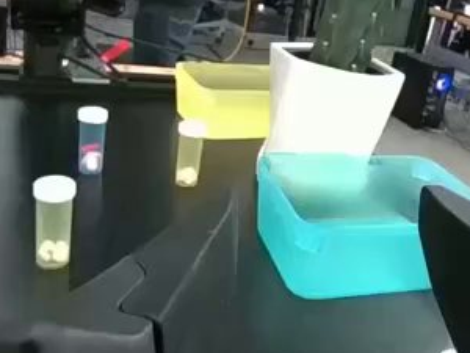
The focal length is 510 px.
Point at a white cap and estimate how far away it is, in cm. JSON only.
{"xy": [55, 185], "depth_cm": 34.0}
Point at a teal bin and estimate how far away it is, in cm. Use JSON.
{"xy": [337, 207], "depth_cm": 48.3}
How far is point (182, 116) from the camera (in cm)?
66.8
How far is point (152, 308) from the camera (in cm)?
6.0
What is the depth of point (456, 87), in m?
3.692
